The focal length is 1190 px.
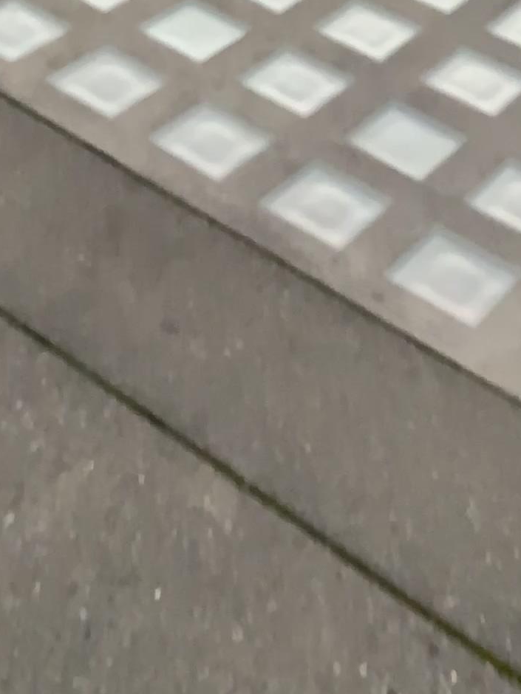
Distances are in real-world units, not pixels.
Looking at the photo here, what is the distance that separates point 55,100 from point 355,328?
79 cm

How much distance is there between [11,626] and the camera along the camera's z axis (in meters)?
1.52

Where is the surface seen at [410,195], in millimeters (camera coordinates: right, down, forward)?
(276, -279, 2178)

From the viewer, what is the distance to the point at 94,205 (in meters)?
2.07

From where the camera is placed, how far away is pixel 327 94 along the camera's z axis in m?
2.37

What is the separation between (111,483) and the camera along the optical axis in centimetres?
169

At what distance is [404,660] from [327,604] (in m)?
0.12

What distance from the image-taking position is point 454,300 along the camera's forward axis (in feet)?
6.53

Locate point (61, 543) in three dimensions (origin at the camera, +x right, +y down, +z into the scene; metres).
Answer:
(-0.26, 0.26, 1.61)

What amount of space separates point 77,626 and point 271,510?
310 millimetres

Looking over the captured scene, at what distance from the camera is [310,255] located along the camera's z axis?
2019 millimetres

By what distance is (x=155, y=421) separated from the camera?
1.77 metres

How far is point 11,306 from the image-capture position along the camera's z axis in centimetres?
190

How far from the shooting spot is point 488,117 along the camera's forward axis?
2365 millimetres

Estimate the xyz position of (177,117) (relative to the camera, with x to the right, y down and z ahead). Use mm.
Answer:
(-161, -445, 2280)
